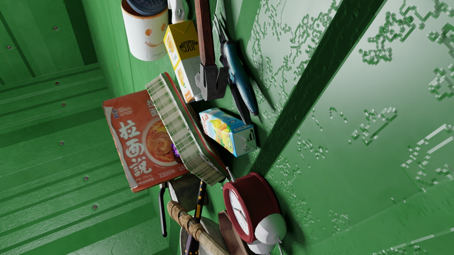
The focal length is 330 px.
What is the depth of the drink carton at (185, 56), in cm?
52.8
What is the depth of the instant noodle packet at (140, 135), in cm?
78.0
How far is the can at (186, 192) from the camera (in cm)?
81.8
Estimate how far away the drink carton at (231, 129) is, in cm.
47.6
